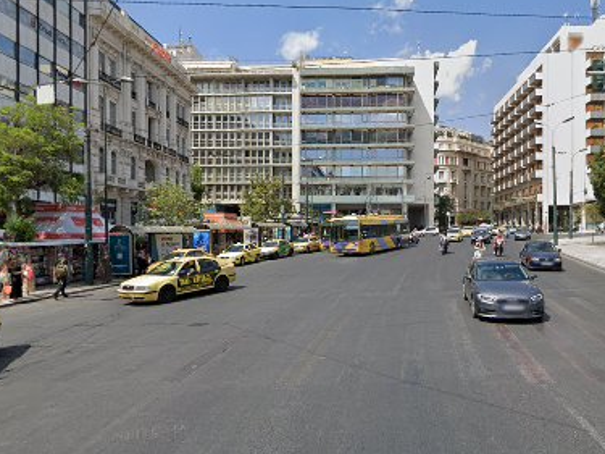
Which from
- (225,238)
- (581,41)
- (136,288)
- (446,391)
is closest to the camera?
(446,391)

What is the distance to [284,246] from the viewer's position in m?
39.1

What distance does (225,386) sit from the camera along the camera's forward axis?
7068mm

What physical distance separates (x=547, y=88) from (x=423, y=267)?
211ft

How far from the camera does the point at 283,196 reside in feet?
261

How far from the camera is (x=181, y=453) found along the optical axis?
196 inches

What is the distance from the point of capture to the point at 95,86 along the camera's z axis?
136 feet

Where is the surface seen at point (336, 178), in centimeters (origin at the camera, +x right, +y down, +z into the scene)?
(533, -731, 7866)

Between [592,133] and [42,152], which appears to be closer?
[42,152]

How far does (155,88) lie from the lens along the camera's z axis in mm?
51537

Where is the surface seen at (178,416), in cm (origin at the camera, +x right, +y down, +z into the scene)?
(-138, 213, 602)

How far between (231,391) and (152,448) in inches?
69.7

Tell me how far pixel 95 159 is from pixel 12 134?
18.0 meters

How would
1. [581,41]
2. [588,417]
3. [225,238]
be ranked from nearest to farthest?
[588,417]
[225,238]
[581,41]

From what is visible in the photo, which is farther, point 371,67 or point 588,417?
point 371,67

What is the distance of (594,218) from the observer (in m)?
63.2

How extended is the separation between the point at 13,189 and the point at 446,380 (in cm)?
2105

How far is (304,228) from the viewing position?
2673 inches

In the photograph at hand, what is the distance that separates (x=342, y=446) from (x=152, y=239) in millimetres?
27422

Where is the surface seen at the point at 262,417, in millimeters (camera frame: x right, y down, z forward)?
(-426, 2098, 5780)

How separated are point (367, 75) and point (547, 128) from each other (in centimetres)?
2889

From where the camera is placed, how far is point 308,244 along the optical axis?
4362cm

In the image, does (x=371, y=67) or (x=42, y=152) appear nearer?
(x=42, y=152)
